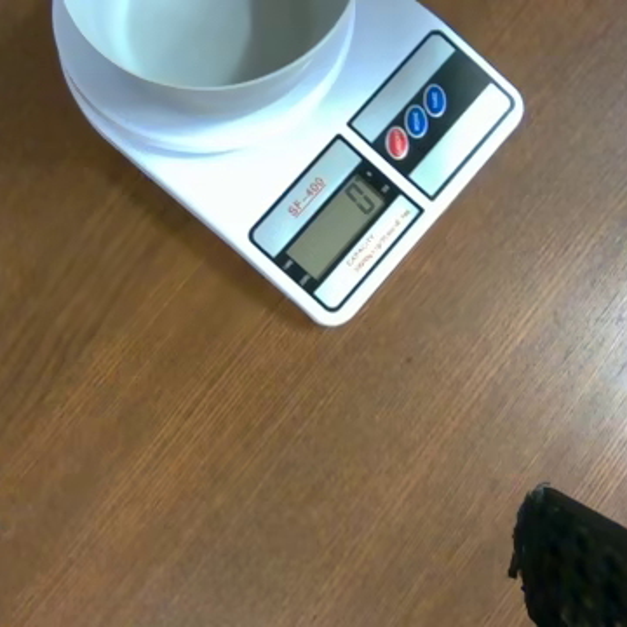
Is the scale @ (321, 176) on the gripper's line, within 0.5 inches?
nope
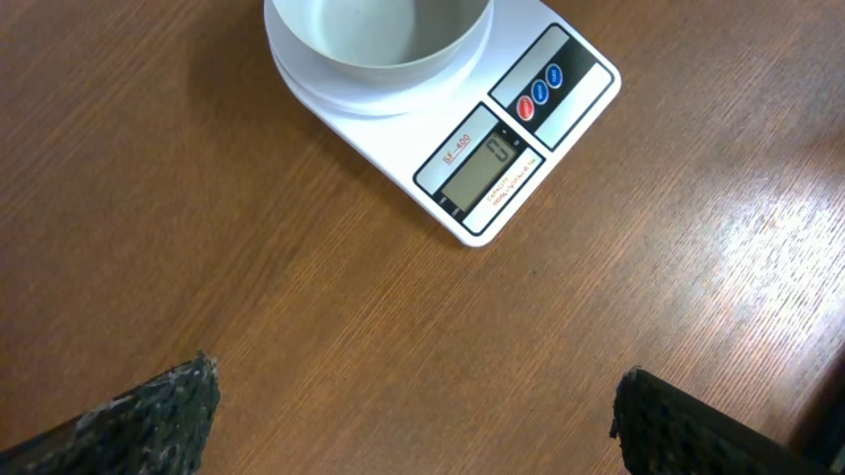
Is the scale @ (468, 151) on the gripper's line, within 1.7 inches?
yep
